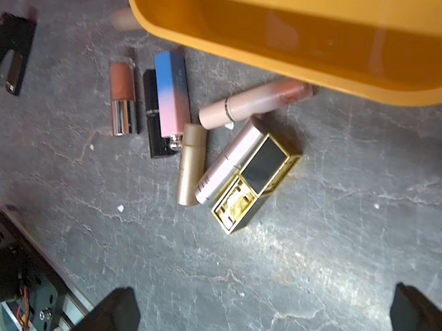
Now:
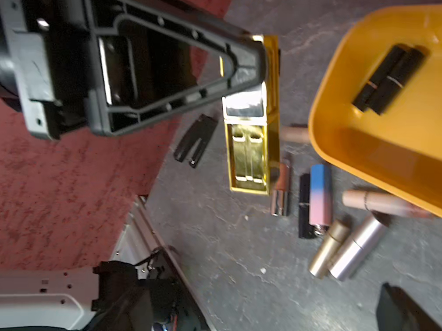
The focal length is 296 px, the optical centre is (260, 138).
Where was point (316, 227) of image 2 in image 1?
[171, 139]
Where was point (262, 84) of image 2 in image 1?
moved
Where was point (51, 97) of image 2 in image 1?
moved
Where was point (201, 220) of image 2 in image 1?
[38, 163]
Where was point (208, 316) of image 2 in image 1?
[66, 278]
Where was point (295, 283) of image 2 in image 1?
[159, 215]
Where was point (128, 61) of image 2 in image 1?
moved
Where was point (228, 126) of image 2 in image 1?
moved
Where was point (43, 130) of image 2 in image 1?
moved
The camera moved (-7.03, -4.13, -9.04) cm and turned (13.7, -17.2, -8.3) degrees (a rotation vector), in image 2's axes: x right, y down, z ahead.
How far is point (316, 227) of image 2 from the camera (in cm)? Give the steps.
Same point in image 1: (171, 139)
Lens distortion: small, but non-square pixels can throw off triangulation
Depth by eye ≈ 35.6 cm
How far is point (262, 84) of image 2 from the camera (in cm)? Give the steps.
Same point in image 1: it moved, so can't triangulate
Depth by eye ≈ 14.0 cm
